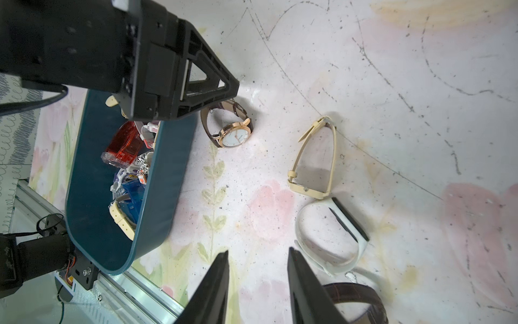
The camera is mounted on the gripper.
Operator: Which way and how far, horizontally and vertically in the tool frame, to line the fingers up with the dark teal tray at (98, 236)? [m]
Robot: left 0.240 meters; down 0.133 meters
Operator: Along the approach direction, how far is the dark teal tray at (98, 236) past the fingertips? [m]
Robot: 0.130 meters
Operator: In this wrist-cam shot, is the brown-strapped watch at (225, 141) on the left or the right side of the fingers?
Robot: left
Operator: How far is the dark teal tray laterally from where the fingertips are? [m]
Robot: left 0.240 meters
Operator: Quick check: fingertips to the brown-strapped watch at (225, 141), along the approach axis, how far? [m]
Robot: 0.145 meters
